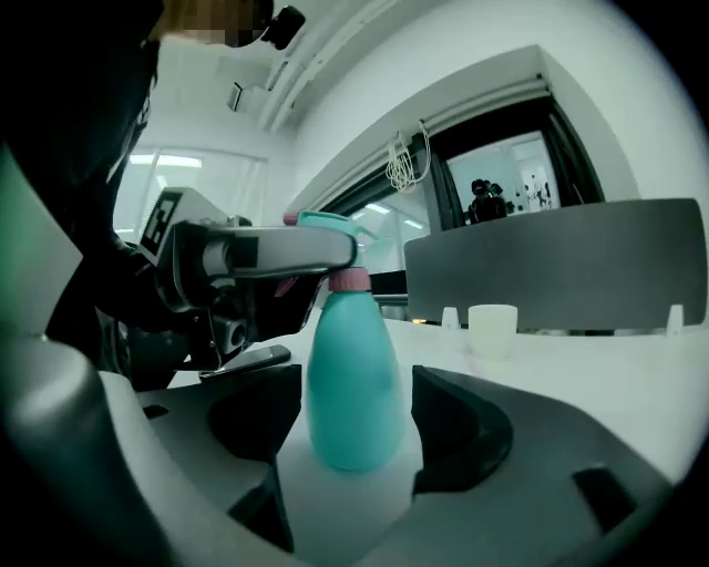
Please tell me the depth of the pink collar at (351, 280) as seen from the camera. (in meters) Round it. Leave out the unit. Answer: 0.11
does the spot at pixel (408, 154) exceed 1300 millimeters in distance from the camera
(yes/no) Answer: No.
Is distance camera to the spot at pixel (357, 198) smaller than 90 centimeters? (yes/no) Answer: No.
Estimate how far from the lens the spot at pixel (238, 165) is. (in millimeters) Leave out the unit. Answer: 1308
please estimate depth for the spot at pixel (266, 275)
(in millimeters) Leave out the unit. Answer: 90
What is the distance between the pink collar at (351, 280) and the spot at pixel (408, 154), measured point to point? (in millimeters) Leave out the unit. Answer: 1042
